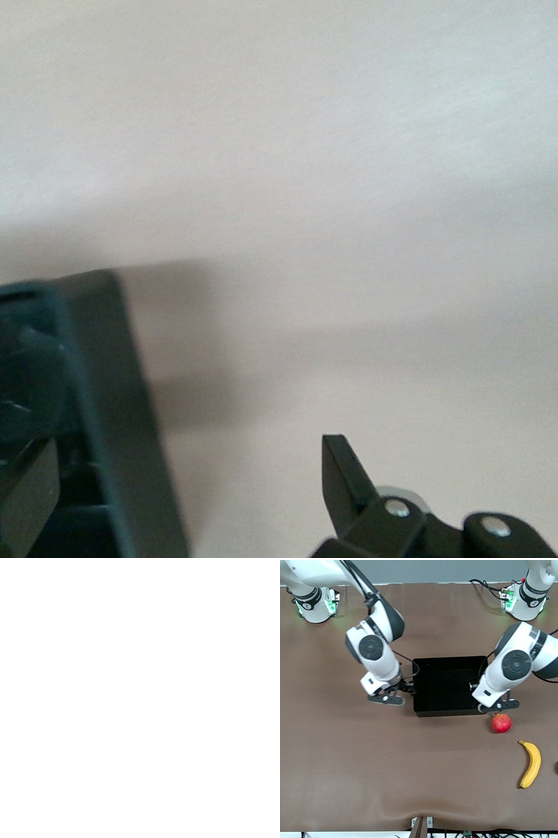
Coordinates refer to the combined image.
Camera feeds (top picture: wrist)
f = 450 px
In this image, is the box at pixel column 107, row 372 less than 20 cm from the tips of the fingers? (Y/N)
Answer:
Y
